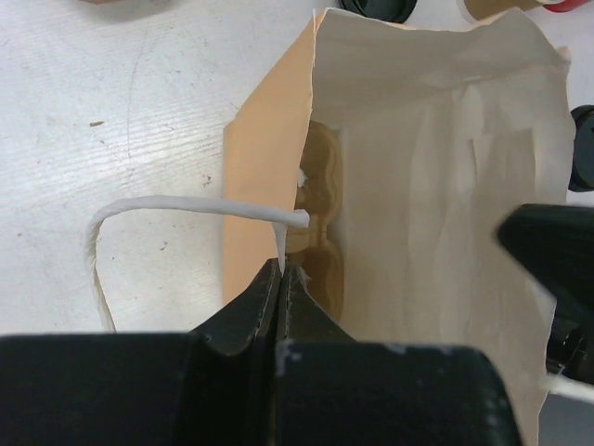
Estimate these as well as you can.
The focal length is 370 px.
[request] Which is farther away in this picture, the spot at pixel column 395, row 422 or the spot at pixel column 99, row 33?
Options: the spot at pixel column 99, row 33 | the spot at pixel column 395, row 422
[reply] the spot at pixel column 99, row 33
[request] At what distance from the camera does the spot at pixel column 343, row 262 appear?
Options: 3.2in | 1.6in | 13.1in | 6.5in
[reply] 13.1in
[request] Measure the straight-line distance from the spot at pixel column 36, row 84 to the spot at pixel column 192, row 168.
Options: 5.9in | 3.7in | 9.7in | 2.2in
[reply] 5.9in
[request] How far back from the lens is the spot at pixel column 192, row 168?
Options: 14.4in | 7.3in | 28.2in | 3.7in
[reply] 14.4in
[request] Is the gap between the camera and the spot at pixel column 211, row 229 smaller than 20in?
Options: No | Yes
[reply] Yes
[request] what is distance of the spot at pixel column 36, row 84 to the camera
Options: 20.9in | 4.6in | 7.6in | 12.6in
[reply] 12.6in
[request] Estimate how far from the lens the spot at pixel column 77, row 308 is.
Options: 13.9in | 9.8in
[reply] 13.9in
